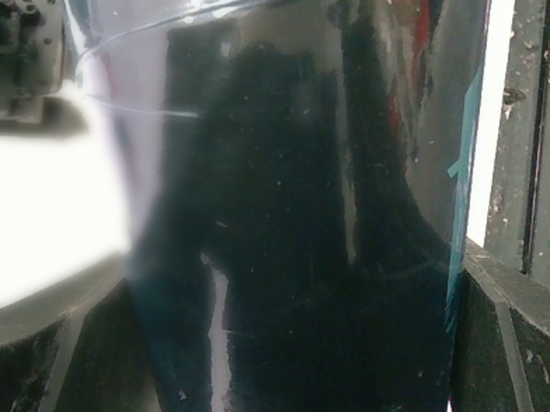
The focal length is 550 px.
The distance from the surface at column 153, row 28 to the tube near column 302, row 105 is 0.9 inches.
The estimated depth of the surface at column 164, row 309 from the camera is 3.9 inches.
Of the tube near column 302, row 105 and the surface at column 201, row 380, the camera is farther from the surface at column 201, row 380.
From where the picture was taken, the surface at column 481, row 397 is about 4.0 inches away.
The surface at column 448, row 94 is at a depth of 3.1 inches.
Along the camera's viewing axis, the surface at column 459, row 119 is 3.2 inches out.
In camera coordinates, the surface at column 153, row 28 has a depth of 2.8 inches.
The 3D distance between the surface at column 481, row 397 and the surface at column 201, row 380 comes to 2.0 inches.
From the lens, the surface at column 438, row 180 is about 3.3 inches away.
